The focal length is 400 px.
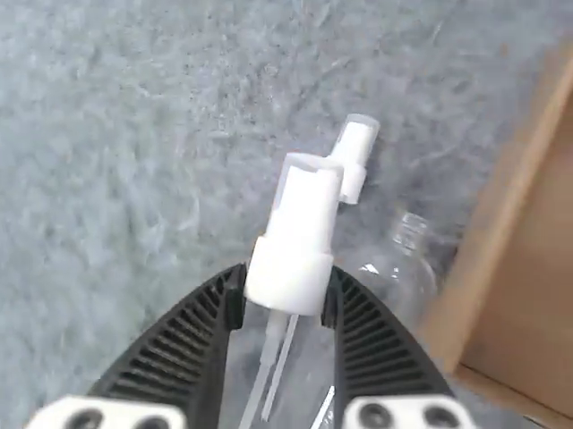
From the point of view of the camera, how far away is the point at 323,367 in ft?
0.670

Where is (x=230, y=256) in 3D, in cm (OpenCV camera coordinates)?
(-3.5, 2.2, 22.2)

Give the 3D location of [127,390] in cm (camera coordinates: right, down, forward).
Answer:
(-3.3, 3.5, 8.1)

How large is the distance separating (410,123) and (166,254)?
154 millimetres

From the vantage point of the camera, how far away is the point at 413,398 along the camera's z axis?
0.254 ft

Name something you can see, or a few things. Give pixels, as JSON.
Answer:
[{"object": "uncapped clear bottle", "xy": [403, 264]}]

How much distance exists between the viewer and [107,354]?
0.227m

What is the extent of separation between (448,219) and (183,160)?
151 millimetres

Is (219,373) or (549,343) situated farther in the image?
(549,343)

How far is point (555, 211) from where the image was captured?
0.665ft

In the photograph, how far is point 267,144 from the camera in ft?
0.757

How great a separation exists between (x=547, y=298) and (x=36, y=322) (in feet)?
0.911

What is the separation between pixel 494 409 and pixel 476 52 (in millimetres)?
184

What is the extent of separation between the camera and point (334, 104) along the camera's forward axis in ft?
0.752

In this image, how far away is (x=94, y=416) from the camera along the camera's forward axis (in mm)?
71

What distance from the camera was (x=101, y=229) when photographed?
23.9 centimetres

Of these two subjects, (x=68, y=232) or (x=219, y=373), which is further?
(x=68, y=232)
